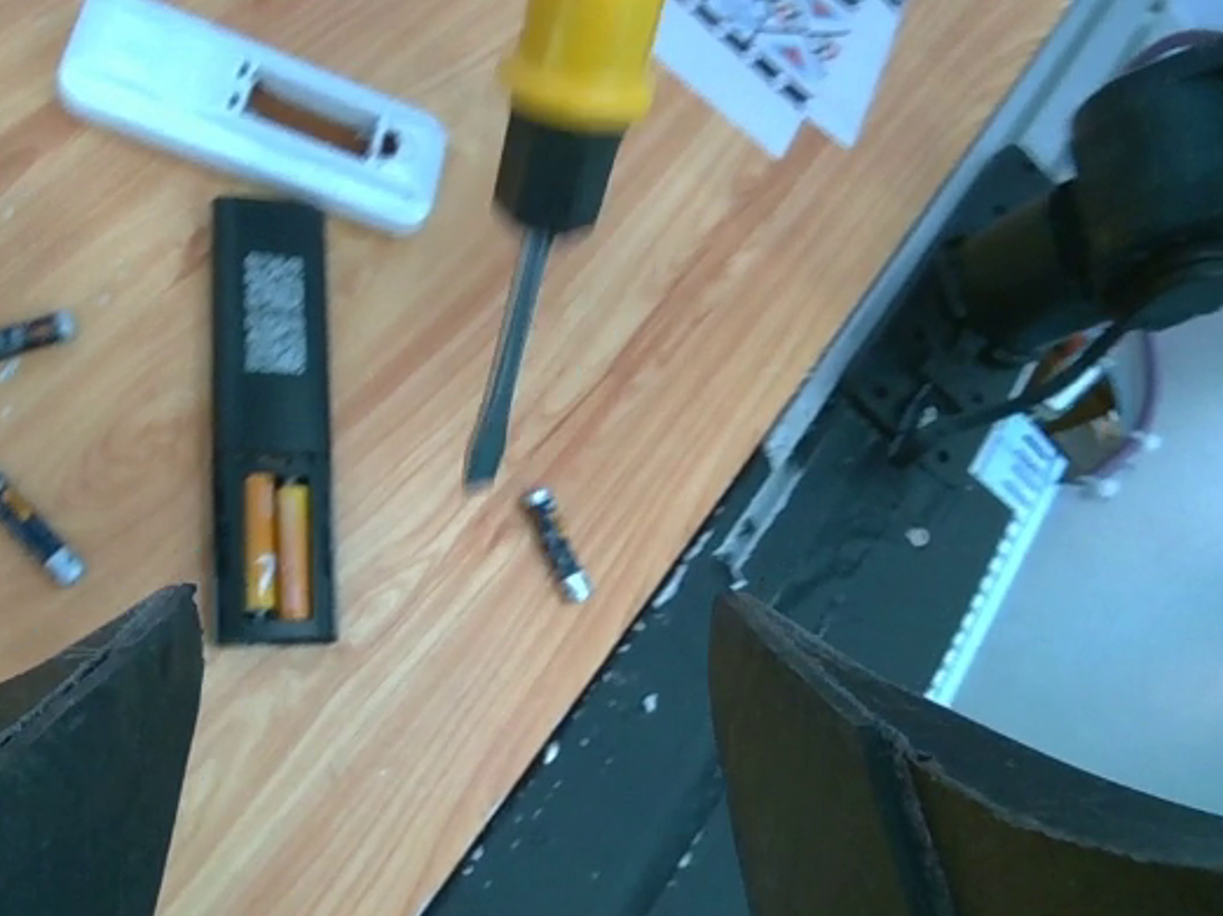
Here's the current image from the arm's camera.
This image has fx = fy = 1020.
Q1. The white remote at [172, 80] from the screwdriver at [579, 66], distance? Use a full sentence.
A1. A string stretched from the white remote at [172, 80] to the screwdriver at [579, 66] would measure 26.3 cm.

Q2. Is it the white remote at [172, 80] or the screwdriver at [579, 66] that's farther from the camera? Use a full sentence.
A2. Of the white remote at [172, 80] and the screwdriver at [579, 66], the one farther from the camera is the white remote.

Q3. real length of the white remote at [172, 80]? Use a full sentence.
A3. The real-world length of the white remote at [172, 80] comes to approximately 13.1 cm.

